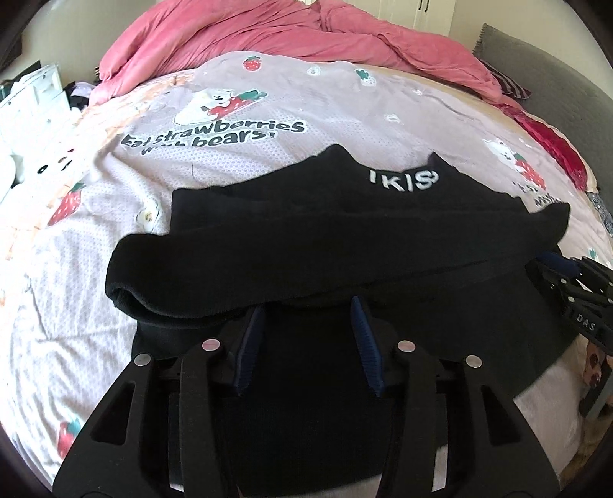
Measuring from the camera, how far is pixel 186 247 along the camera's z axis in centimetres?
11.9

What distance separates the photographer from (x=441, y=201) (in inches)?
8.05

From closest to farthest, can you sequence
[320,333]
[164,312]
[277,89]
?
[164,312] → [320,333] → [277,89]

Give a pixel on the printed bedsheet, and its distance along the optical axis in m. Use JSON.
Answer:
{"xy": [306, 114], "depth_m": 0.286}

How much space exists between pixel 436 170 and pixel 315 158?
0.459 feet

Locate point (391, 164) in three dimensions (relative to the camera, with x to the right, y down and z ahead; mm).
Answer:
(96, -90, 241)

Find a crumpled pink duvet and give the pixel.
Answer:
(267, 34)

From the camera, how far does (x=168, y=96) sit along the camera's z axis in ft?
1.097

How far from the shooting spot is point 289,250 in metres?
0.134

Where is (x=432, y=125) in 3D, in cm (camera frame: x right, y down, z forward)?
(22.3, -21.1, 33.6)

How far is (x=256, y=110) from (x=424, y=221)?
0.848 ft

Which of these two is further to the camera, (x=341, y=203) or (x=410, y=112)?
(x=410, y=112)

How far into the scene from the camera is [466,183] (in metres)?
0.222

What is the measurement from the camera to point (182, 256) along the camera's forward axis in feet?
0.379

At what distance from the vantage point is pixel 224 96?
0.321 meters

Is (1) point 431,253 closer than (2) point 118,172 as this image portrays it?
Yes

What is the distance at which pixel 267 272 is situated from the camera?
0.124 m

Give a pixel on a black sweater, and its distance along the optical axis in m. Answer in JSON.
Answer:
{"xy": [345, 229], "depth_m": 0.149}

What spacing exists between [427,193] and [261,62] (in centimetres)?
49.8

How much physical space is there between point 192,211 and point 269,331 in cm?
10.2
